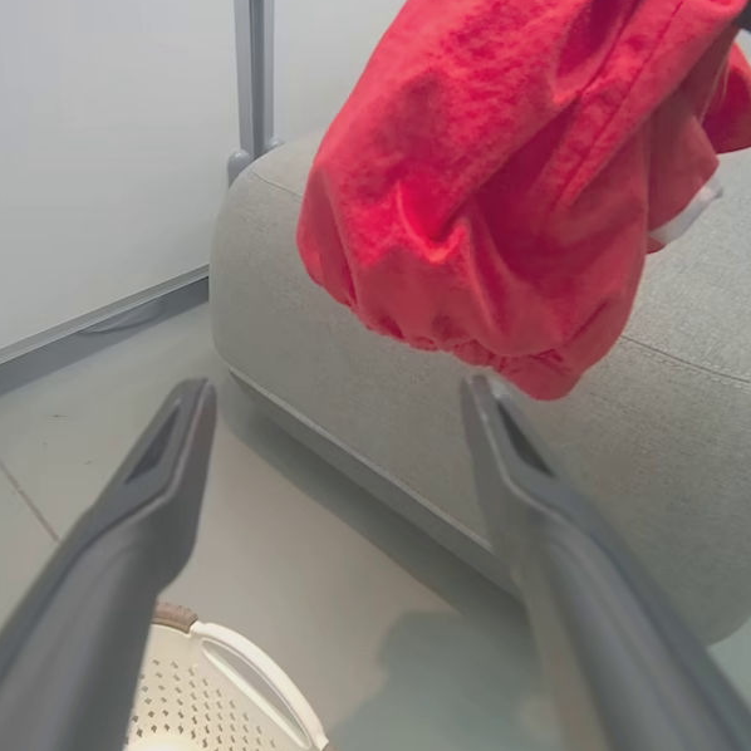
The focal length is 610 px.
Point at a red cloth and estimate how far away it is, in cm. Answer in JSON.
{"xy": [558, 89], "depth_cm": 14.0}
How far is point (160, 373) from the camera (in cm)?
77.3
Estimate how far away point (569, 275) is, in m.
0.17
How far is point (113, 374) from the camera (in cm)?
76.9
